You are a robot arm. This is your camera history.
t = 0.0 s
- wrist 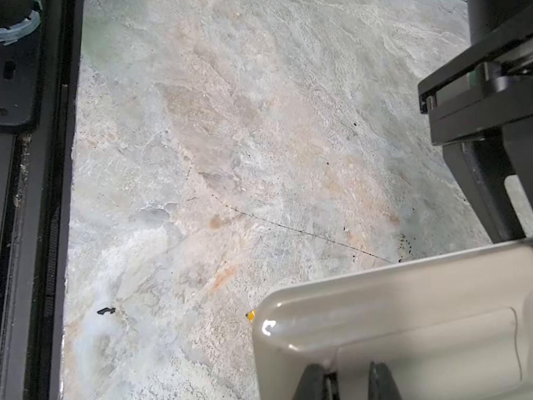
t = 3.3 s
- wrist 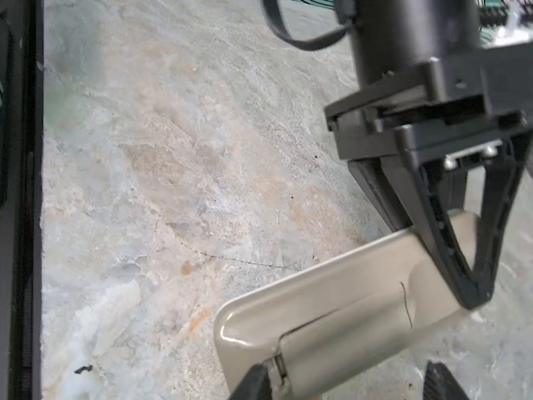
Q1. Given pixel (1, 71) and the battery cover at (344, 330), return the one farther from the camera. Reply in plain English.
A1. It would be pixel (1, 71).

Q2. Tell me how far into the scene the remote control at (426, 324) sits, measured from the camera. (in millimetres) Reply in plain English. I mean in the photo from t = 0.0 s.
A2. That's 94mm.

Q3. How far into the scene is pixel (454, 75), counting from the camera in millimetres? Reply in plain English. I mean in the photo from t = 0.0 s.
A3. 115mm.

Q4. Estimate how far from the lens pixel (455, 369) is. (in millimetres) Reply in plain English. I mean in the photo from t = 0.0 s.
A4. I'd say 94mm.

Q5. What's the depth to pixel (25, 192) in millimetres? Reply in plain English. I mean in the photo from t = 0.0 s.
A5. Estimated at 281mm.

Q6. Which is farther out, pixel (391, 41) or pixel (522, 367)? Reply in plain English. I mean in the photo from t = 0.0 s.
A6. Pixel (391, 41), it's more distant.

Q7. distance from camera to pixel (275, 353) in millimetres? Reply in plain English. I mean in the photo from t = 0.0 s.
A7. Looks like 99mm.

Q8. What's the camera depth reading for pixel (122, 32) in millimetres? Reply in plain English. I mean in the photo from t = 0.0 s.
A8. Pixel (122, 32) sits about 358mm away.

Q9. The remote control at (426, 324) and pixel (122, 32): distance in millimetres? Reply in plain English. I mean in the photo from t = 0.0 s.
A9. My estimate is 363mm.

